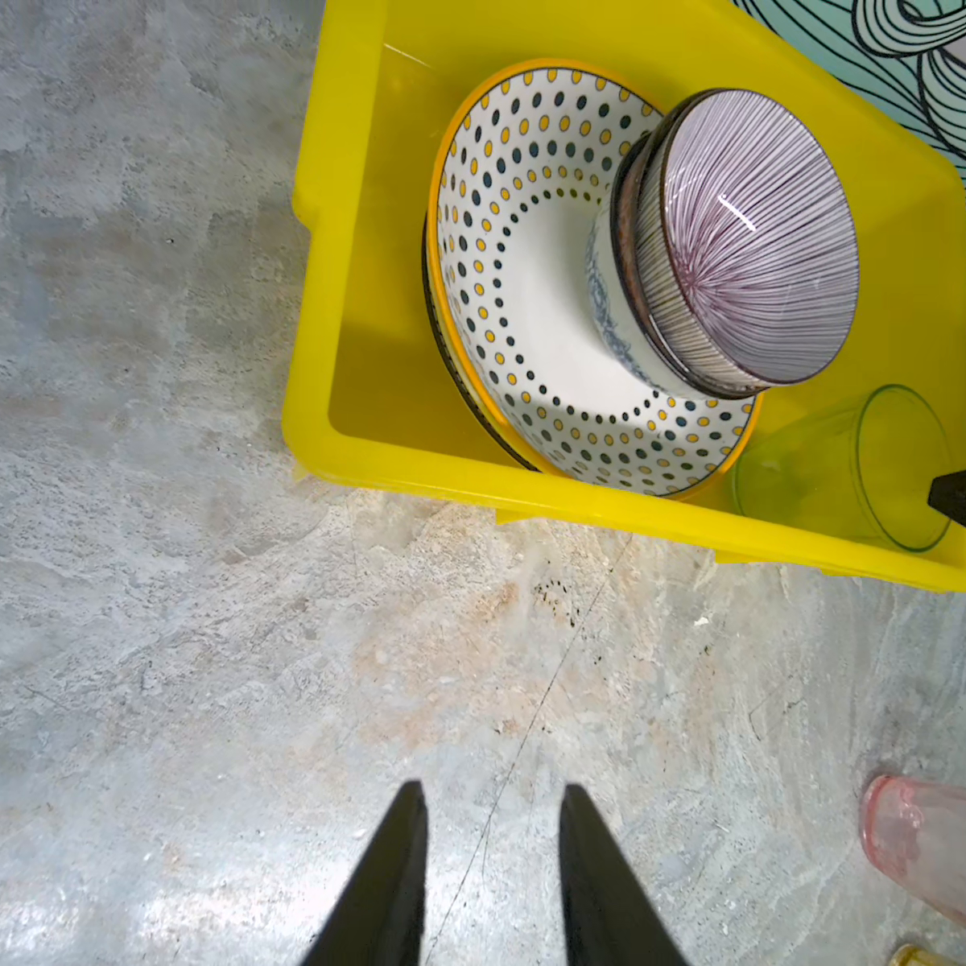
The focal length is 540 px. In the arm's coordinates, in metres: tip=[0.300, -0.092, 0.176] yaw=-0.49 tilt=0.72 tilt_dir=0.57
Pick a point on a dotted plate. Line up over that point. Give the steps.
Dotted plate: pixel (524, 250)
Going straight down, the gripper lands at: (338, 670)
Gap right in the image ≈ 0.077 m
Gap up in the image ≈ 0.189 m
Image right, in the arm's axes = (cos(yaw), sin(yaw)) = (cos(-0.49), sin(-0.49)) = (0.882, -0.471)
Image up, in the arm's axes = (-sin(yaw), cos(yaw)) = (0.471, 0.882)
Move = gap right × image right + gap up × image up = 0.077 × (0.882, -0.471) + 0.189 × (0.471, 0.882) = (0.157, 0.130) m
Target = tip + move = (0.300, -0.092) + (0.157, 0.130) = (0.457, 0.038) m
Distance to move = √(0.157² + 0.130²) = 0.204 m
Lined up before the move (within 0.02 m)? 0.204 ≥ 0.02, so no
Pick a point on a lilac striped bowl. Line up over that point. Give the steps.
Lilac striped bowl: pixel (749, 242)
Going straight down, the gripper lands at: (338, 670)
Gap right in the image ≈ 0.173 m
Gap up in the image ≈ 0.188 m
Image right, in the arm's axes = (cos(yaw), sin(yaw)) = (cos(-0.49), sin(-0.49)) = (0.882, -0.471)
Image up, in the arm's axes = (-sin(yaw), cos(yaw)) = (0.471, 0.882)
Move = gap right × image right + gap up × image up = 0.173 × (0.882, -0.471) + 0.188 × (0.471, 0.882) = (0.241, 0.084) m
Target = tip + move = (0.300, -0.092) + (0.241, 0.084) = (0.541, -0.008) m
Distance to move = √(0.241² + 0.084²) = 0.255 m
Lined up before the move (within 0.02 m)? 0.255 ≥ 0.02, so no
